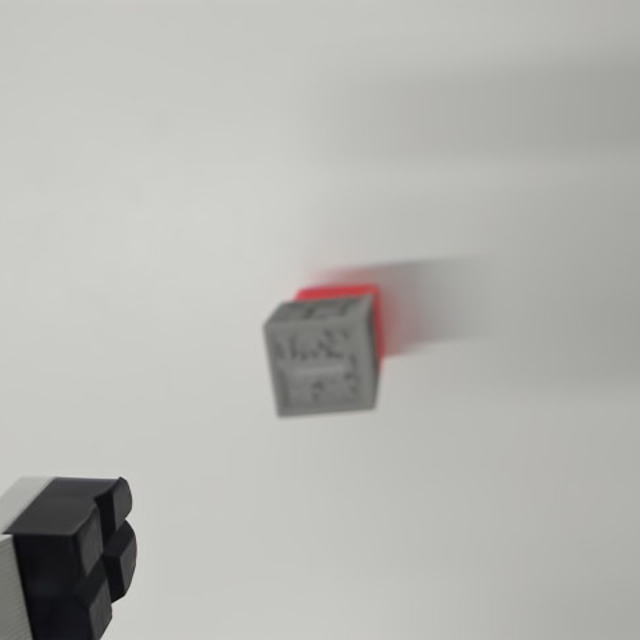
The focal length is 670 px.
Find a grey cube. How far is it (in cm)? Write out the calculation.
Position in the image: (320, 340)
Edge pixels: (269, 360), (375, 351)
Apparent span = √((375 - 269)² + (360 - 351)²) = 106 px
True span ≈ 5.7 cm
Depth = focal length · true span / apparent span = 670 · 5.7 / 106 = 36.0 cm
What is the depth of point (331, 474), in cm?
49.6
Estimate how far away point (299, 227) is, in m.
0.452
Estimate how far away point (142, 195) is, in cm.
45.0
